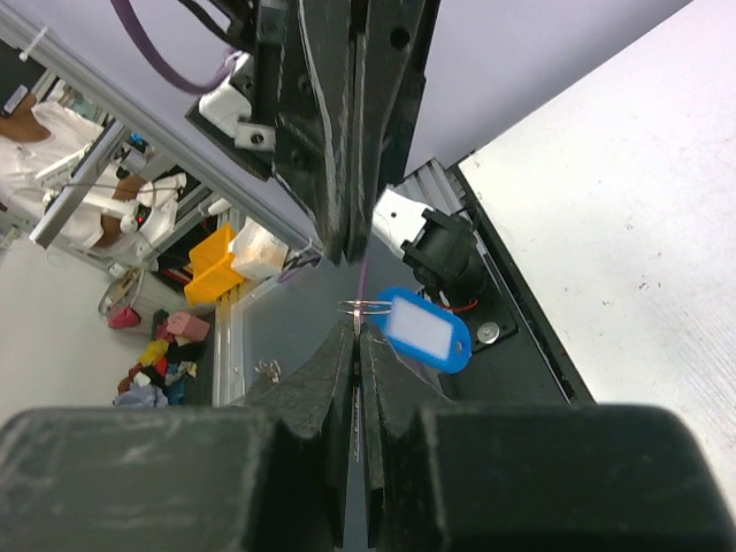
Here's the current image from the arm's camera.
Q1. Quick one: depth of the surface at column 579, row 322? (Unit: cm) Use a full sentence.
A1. From the viewpoint of this photo, the surface at column 579, row 322 is 52.8 centimetres away.

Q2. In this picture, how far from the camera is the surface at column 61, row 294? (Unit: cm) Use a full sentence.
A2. The camera sees the surface at column 61, row 294 at a depth of 240.6 centimetres.

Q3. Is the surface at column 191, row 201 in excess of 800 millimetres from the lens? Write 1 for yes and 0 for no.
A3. 1

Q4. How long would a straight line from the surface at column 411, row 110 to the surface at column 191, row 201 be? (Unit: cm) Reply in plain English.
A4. Straight-line distance, the surface at column 411, row 110 to the surface at column 191, row 201: 129.9 centimetres.

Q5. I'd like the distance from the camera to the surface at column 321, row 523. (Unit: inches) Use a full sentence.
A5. Relative to the camera, the surface at column 321, row 523 sits at a depth of 2.6 inches.

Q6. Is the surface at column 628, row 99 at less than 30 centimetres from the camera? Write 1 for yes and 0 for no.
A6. 0

